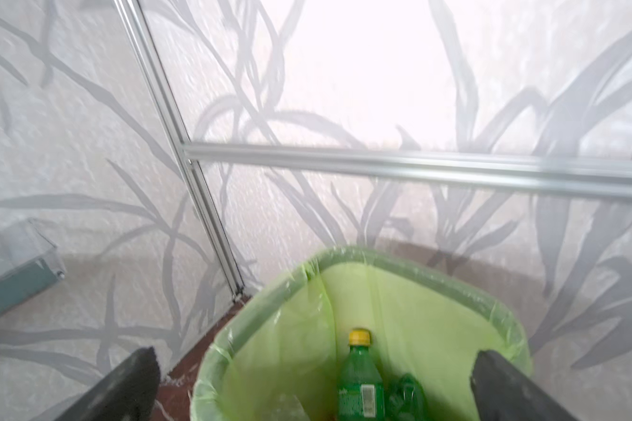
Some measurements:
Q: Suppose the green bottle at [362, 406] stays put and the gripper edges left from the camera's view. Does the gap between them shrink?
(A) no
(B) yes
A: A
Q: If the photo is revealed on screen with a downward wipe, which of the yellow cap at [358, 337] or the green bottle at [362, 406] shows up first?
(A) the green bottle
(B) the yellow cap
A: B
